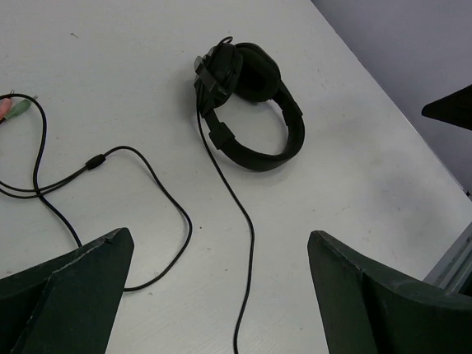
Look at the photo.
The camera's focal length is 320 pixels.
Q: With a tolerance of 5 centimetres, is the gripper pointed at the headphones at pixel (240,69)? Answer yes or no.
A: no
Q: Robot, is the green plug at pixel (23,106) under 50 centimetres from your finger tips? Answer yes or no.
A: yes
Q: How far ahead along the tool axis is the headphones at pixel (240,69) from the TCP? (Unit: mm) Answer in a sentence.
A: Along the gripper's pointing direction, the headphones at pixel (240,69) lies ahead of the fingertips by 343 millimetres.
